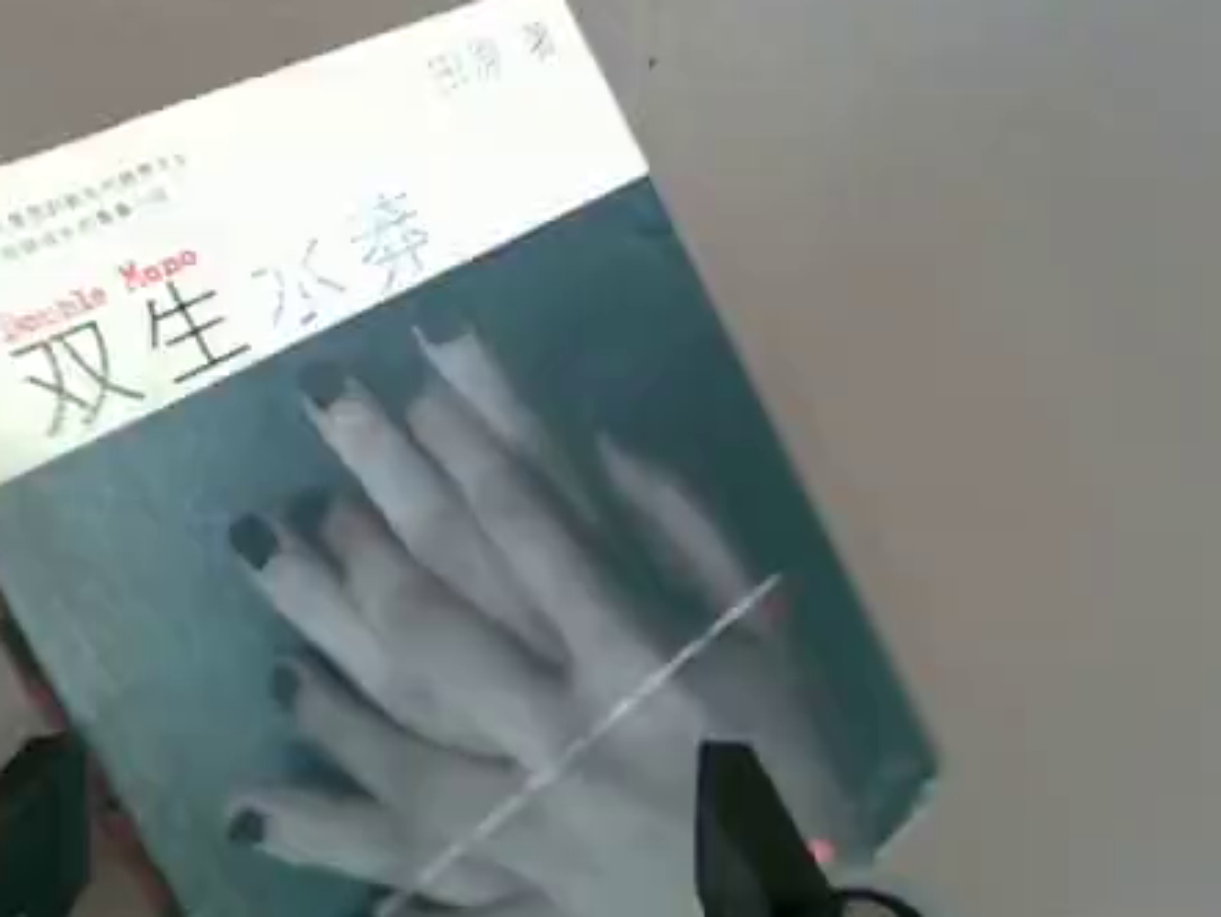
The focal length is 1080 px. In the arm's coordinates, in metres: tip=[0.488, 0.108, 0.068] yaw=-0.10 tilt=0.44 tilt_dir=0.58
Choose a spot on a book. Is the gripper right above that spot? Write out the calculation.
Book: at (319, 410)
Going straight down, the gripper lands at: (344, 727)
Offset right in the image: about -0.004 m
Offset up in the image: about 0.057 m
Image right, in the arm's axes = (cos(yaw), sin(yaw)) = (cos(-0.10), sin(-0.10)) = (0.995, -0.100)
Image up, in the arm's axes = (-sin(yaw), cos(yaw)) = (0.100, 0.995)
Move = offset right * image right + offset up * image up = -0.004 * (0.995, -0.100) + 0.057 * (0.100, 0.995) = (0.002, 0.057) m
New position = tip + move = (0.488, 0.108) + (0.002, 0.057) = (0.490, 0.165) m
Distance to move = sqrt(0.002^2 + 0.057^2) = 0.057 m
Lined up (within 0.02 m)? 0.057 >= 0.02, so no
